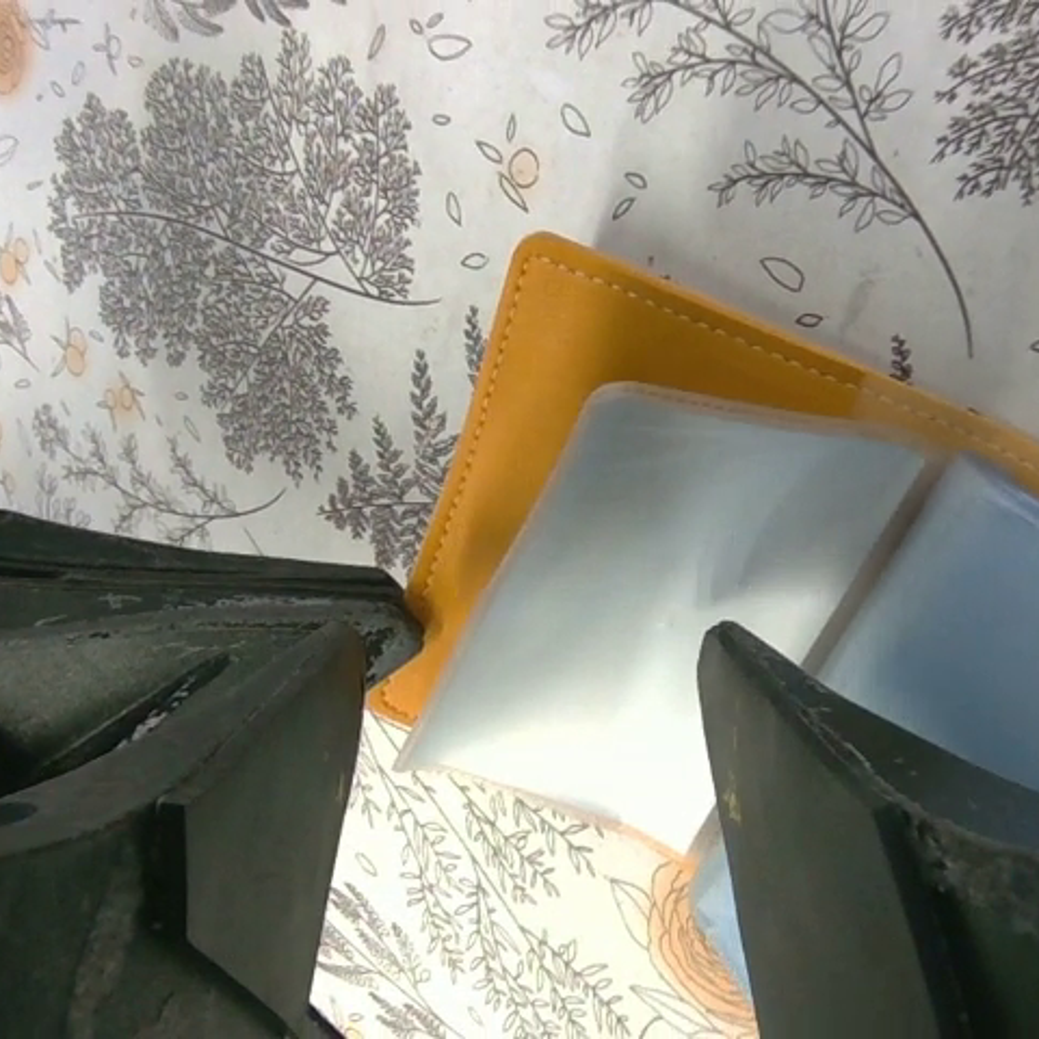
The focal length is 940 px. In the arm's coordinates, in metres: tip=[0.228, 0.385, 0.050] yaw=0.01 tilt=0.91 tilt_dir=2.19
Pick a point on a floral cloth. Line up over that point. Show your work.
Floral cloth: at (178, 206)
Where the gripper would land: (543, 639)
Offset right in the picture ≈ -0.147 m
Offset up in the picture ≈ 0.087 m
Picture right, in the arm's axes = (cos(yaw), sin(yaw)) = (cos(0.01), sin(0.01)) = (1.000, 0.010)
Picture up, in the arm's axes = (-sin(yaw), cos(yaw)) = (-0.010, 1.000)
Move = offset right * picture right + offset up * picture up = -0.147 * (1.000, 0.010) + 0.087 * (-0.010, 1.000) = (-0.148, 0.086) m
Goal = tip + move = (0.228, 0.385) + (-0.148, 0.086) = (0.080, 0.471) m
Length of the move = sqrt((-0.148)^2 + 0.086^2) = 0.171 m
Lined up before the move (within 0.02 m)? 0.171 >= 0.02, so no
